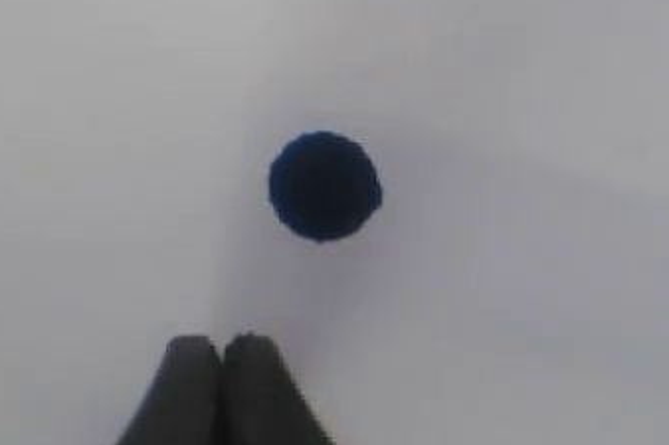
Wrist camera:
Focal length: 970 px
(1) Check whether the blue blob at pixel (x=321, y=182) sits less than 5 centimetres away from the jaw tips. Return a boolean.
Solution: True
